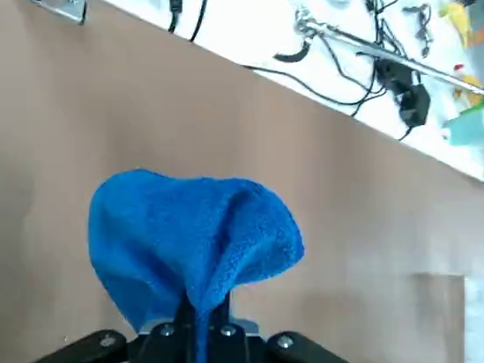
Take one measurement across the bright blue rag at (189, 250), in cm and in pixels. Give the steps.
Actual span ≈ 10.7 cm
Edge pixels: (90, 250), (302, 250)
Span in pixels = 302 - 90 = 212 px
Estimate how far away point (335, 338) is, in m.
0.500
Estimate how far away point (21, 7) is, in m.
0.309
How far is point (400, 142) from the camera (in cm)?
70.4
